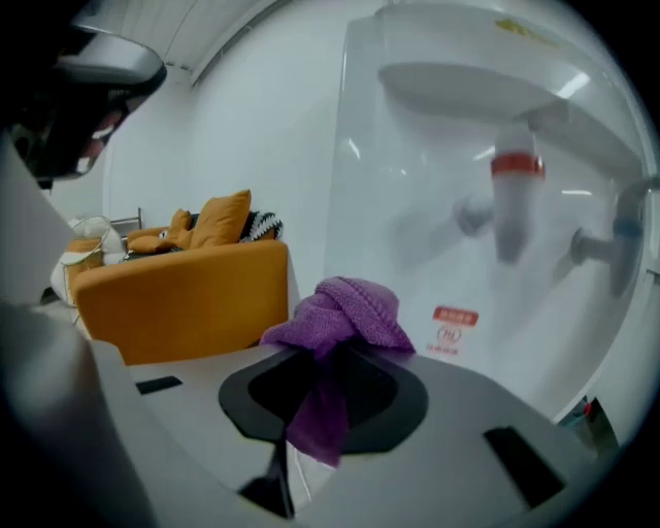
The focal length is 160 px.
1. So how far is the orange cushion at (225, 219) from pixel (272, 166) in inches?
12.6 inches.
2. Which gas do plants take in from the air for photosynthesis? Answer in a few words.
Carbon dioxide
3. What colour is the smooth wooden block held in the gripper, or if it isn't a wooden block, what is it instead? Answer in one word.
Cloth
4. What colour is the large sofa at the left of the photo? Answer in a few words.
Orange or mustard yellow
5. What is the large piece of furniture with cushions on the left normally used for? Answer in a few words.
Sitting or lounging on
